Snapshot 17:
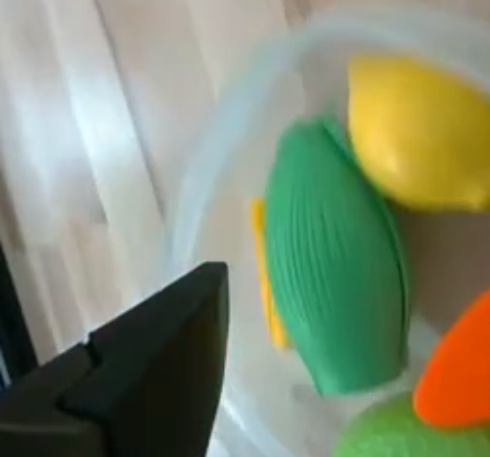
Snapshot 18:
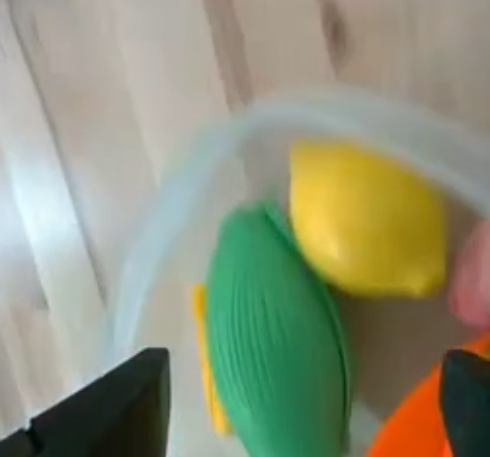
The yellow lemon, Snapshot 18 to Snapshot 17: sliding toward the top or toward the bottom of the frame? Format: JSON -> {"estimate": "toward the top"}
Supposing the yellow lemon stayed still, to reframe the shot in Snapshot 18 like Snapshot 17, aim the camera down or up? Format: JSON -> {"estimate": "down"}
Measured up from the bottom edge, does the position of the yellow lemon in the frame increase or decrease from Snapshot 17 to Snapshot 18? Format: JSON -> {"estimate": "decrease"}
